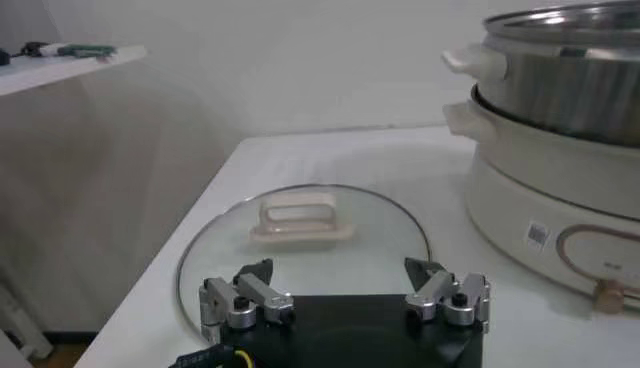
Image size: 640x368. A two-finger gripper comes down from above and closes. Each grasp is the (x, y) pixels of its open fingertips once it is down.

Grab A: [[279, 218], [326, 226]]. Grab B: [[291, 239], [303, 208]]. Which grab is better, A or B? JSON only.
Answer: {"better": "B", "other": "too_narrow"}

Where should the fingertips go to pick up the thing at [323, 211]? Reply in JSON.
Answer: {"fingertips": [[295, 242], [339, 205]]}

